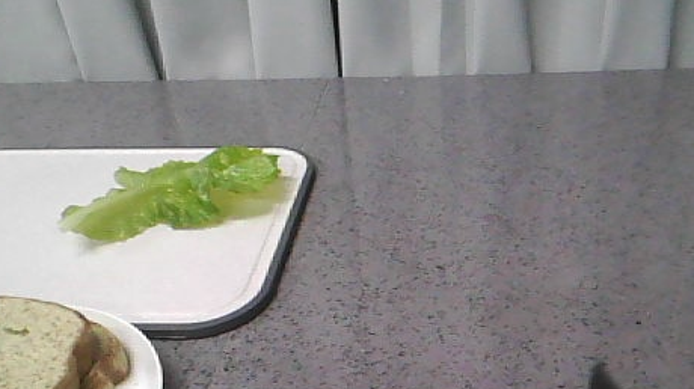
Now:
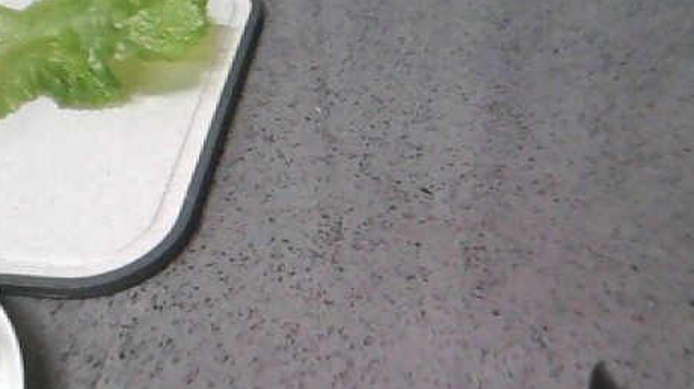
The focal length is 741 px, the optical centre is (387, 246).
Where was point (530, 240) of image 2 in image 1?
[518, 292]
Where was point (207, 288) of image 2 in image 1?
[284, 329]
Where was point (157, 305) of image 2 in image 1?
[249, 340]
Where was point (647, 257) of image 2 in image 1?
[606, 298]
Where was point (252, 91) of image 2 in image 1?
[310, 216]
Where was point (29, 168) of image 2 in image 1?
[154, 264]
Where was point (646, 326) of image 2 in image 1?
[606, 338]
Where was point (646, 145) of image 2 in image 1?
[602, 234]
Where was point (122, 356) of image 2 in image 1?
[226, 369]
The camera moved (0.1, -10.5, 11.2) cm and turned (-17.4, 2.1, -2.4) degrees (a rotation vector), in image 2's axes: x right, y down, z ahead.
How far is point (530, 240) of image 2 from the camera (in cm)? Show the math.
Same point in image 1: (518, 292)
Lens distortion: small
Without the rotation = (518, 292) rotated by (17.4, -2.1, 2.4) degrees = (496, 69)
Parallax in y = 69 − 240 = -171 px
Pixels from centre = 69 − 246 = -177 px
Depth = (focal length × move down − pixels from centre × move ahead) ÷ parallax = (741 × (-10.5) − (-177) × 11.2) ÷ (-171) = (-7780.5 − (-1982.4)) ÷ (-171) = -5798.1 ÷ (-171) = 33.9 cm
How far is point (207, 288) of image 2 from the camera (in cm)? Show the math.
Same point in image 1: (284, 329)
Lens distortion: small
Without the rotation = (284, 329) rotated by (17.4, -2.1, 2.4) degrees = (256, 97)
Parallax in y = 97 − 288 = -191 px
Pixels from centre = 97 − 246 = -149 px
Depth = (focal length × move down − pixels from centre × move ahead) ÷ parallax = (741 × (-10.5) − (-149) × 11.2) ÷ (-191) = (-7780.5 − (-1668.8)) ÷ (-191) = -6111.7 ÷ (-191) = 32.0 cm
